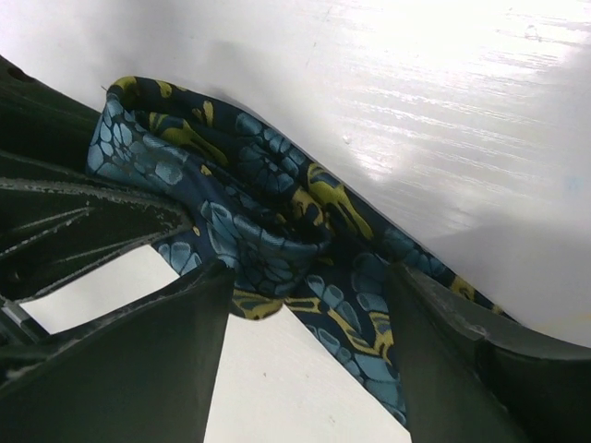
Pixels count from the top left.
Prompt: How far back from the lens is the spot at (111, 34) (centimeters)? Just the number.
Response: 22.1

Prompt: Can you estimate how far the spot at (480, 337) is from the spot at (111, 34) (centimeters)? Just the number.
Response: 23.5

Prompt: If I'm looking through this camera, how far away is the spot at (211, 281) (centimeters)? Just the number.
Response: 12.2

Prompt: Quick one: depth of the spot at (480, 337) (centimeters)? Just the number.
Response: 7.3

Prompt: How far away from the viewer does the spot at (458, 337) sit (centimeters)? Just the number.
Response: 7.7

